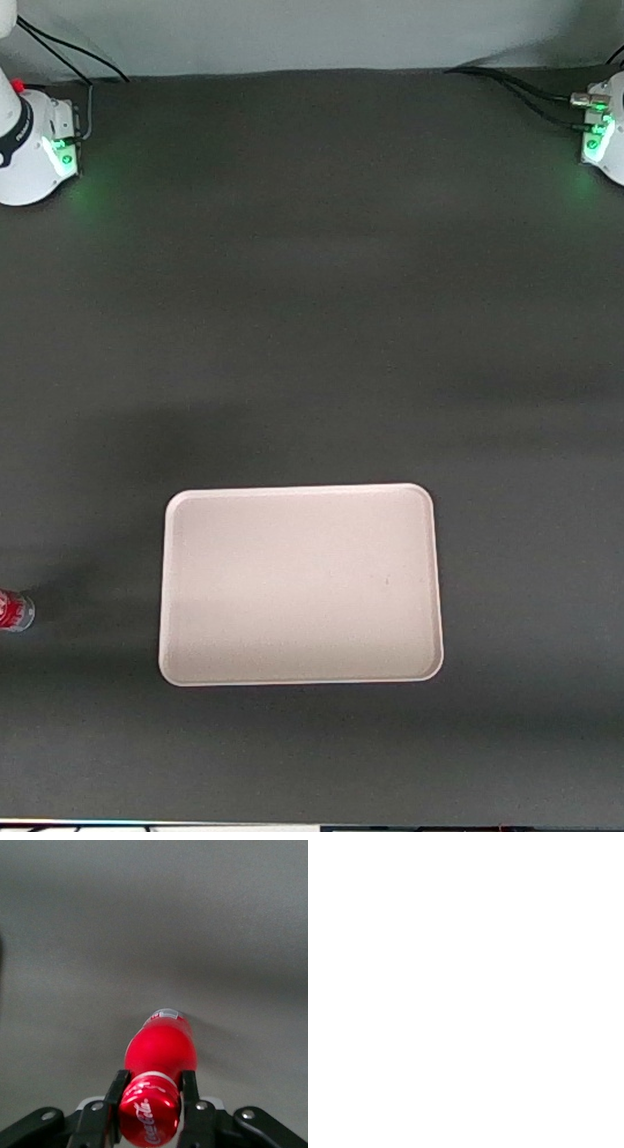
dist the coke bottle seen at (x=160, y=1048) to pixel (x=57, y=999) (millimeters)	180
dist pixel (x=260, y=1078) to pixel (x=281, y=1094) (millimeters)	29
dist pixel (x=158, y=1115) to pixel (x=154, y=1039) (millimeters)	57
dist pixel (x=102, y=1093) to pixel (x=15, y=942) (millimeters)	193
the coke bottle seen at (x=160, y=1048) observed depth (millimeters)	159
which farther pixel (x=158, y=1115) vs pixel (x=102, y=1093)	pixel (x=102, y=1093)
